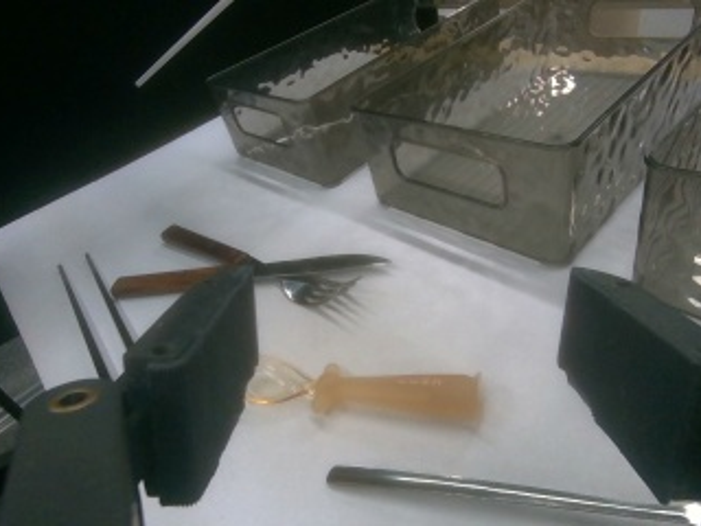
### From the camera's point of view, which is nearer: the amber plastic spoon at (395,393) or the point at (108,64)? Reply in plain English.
The amber plastic spoon at (395,393), I think.

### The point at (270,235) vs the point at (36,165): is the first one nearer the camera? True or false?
true

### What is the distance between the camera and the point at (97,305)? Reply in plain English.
The camera is 13.7 inches from the point at (97,305).

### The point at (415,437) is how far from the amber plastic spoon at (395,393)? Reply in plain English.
roughly 0.8 inches

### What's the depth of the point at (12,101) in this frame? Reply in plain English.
40.8 inches, roughly.

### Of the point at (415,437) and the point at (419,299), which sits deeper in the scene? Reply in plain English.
I think the point at (419,299).

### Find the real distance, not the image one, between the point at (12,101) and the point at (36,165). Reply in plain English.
~5.6 inches

